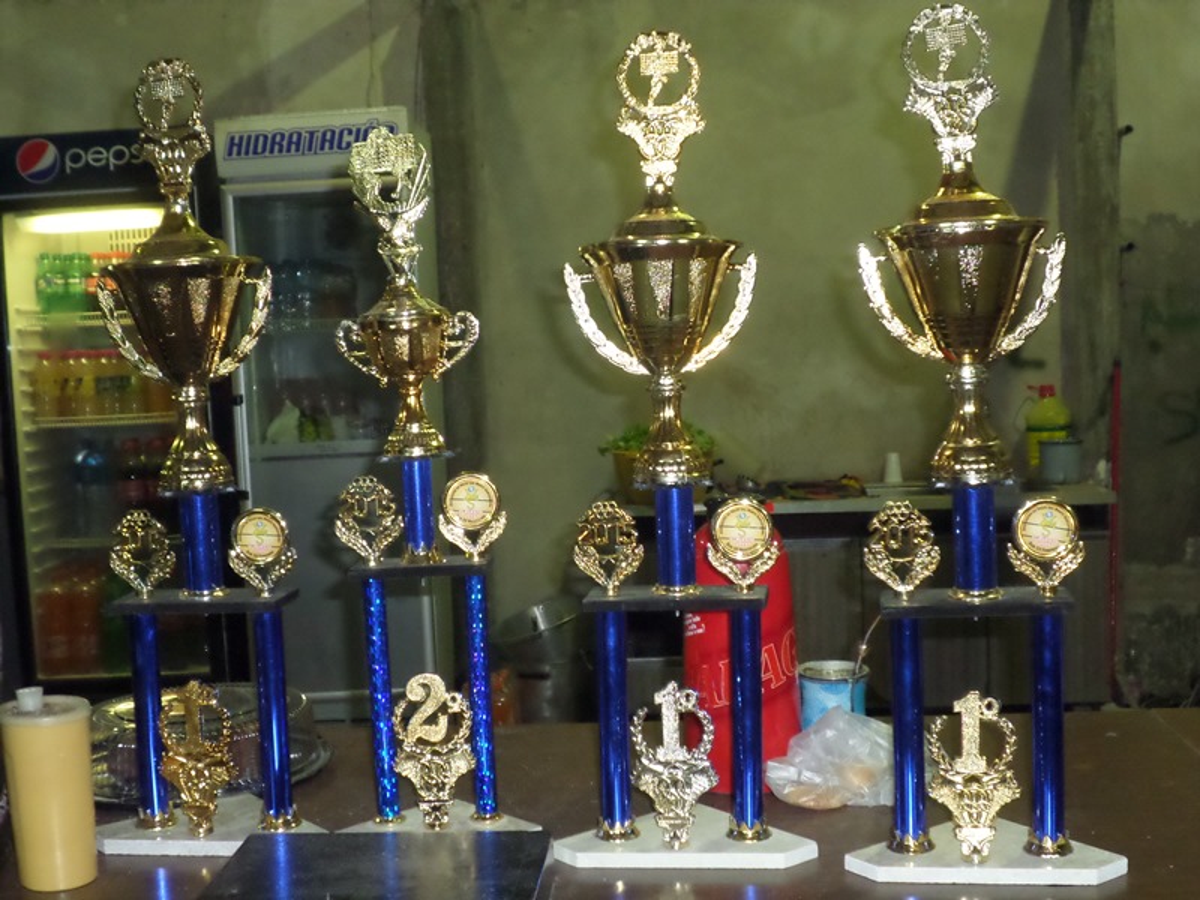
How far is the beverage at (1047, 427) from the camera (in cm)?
438.5
